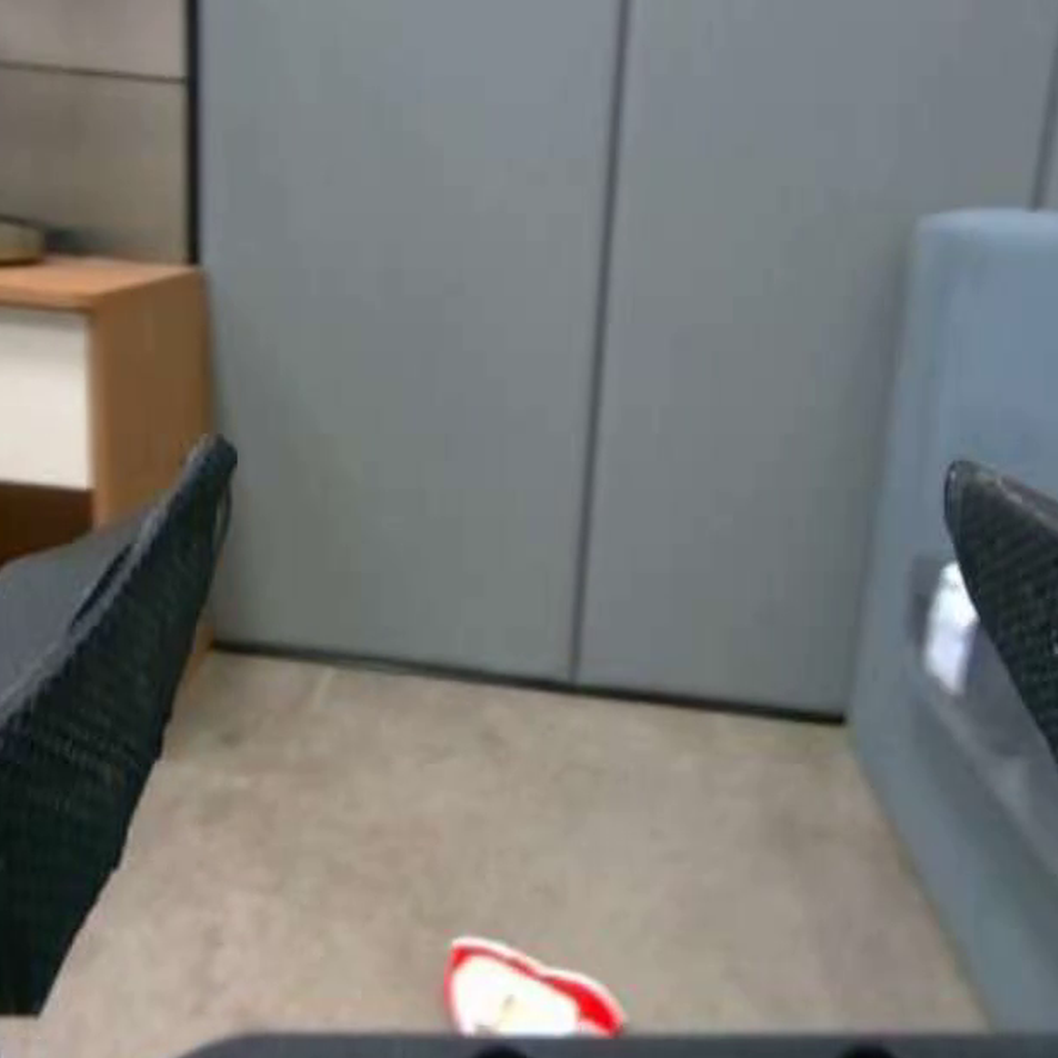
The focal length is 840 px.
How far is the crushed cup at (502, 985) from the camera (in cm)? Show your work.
Physical size: about 14.2 cm
Opposite edges: (444, 984), (607, 989)
Size in the image = sqrt((607 - 444)^2 + (989 - 984)^2) = 163 px
Distance from the camera = focal length * physical size / size in the image = 840 * 14.2 / 163 = 73.2 cm
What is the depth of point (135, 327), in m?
0.945
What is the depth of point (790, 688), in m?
1.231
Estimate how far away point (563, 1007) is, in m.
0.701
